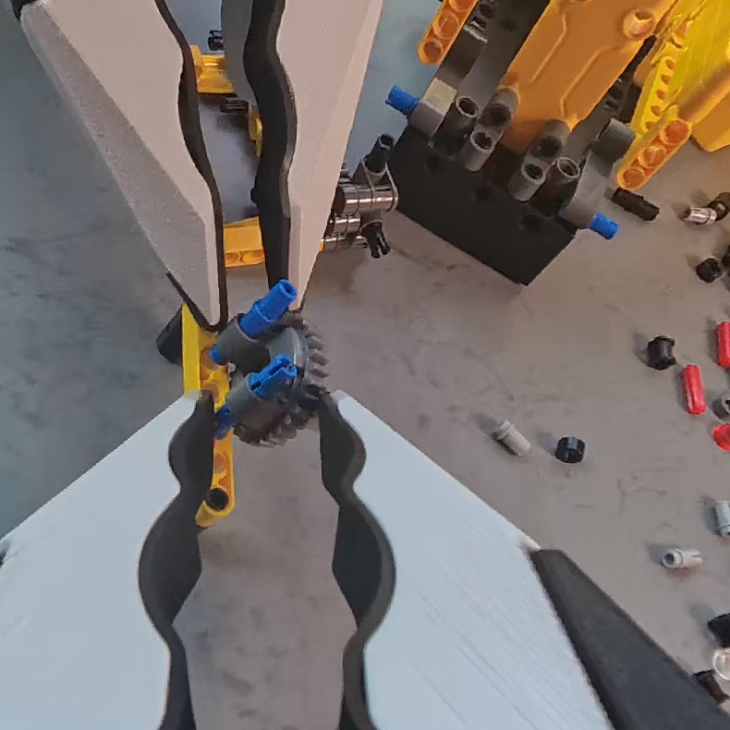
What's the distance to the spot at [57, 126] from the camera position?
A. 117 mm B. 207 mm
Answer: B
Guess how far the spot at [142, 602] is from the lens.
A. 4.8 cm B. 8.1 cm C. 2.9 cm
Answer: B
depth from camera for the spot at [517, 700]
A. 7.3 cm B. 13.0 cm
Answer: A
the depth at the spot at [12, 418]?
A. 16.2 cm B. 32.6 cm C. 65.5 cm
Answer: A
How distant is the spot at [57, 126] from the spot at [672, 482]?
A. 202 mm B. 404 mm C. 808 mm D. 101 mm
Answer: A
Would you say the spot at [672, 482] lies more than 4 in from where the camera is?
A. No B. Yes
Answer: B
